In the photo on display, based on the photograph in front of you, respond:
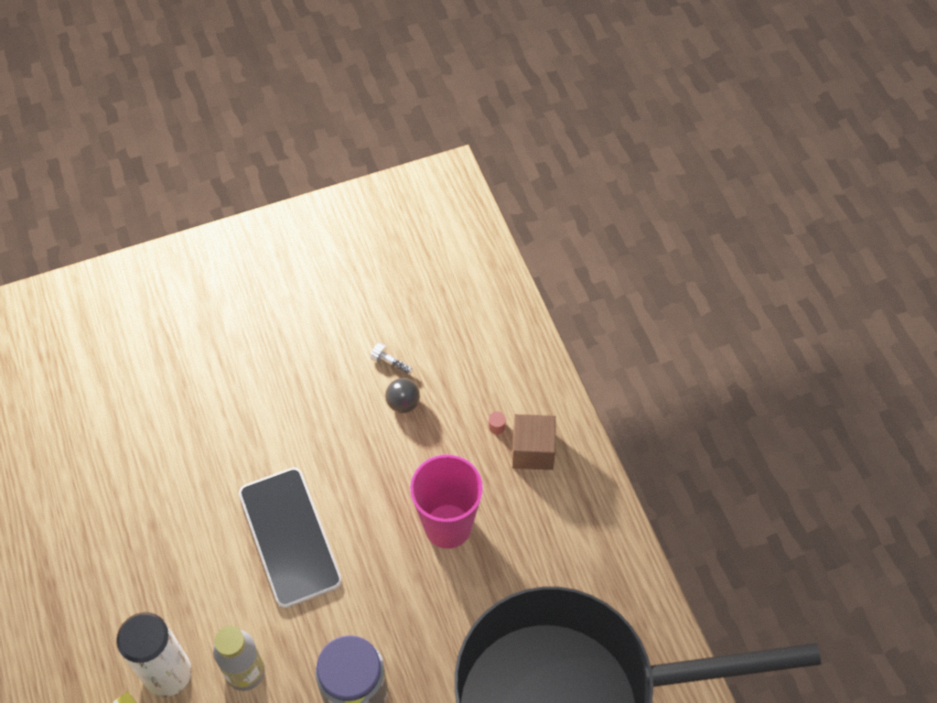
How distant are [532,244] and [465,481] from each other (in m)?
1.213

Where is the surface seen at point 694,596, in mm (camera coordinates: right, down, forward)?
(386, 419, 2294)

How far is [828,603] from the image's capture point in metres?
2.287

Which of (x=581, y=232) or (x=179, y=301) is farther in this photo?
(x=581, y=232)

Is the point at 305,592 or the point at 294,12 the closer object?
the point at 305,592

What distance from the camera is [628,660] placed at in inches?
56.19

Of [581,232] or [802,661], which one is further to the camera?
[581,232]

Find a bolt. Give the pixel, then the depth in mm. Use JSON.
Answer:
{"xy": [382, 355], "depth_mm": 1642}

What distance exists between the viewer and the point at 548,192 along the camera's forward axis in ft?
8.906

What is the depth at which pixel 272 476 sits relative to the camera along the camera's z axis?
1.571 metres

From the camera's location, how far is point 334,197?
1.780 meters

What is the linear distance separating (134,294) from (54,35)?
144.9cm

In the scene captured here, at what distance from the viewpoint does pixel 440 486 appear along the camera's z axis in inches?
59.87

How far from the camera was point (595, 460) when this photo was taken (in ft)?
5.215

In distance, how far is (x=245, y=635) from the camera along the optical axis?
1395 mm

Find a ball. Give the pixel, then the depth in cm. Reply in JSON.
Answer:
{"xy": [403, 395], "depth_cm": 158.7}

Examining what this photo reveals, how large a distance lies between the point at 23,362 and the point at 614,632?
2.615 ft

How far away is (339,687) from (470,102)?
171.3 centimetres

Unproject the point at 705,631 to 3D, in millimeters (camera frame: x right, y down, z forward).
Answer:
(400, 472, 2264)
